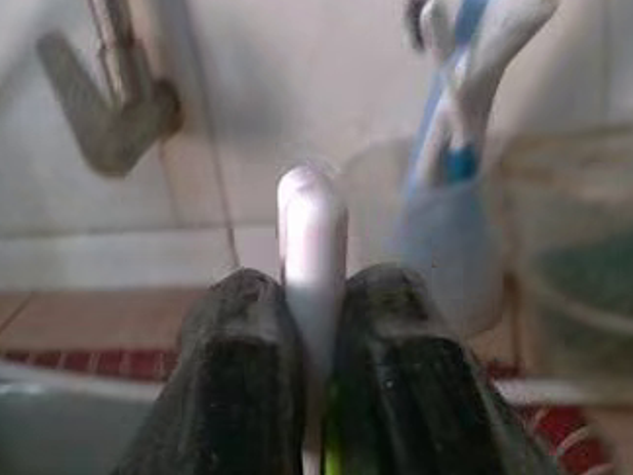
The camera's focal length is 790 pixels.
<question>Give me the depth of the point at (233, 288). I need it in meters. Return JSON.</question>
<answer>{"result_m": 0.091}</answer>
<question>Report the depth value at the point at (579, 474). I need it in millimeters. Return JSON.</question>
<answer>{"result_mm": 291}</answer>
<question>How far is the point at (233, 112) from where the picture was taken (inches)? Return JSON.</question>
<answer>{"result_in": 16.1}</answer>
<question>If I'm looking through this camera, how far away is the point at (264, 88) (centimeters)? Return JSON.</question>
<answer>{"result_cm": 39.9}</answer>
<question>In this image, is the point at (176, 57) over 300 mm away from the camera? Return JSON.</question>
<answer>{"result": true}</answer>
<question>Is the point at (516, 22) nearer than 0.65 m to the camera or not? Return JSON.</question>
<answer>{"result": true}</answer>
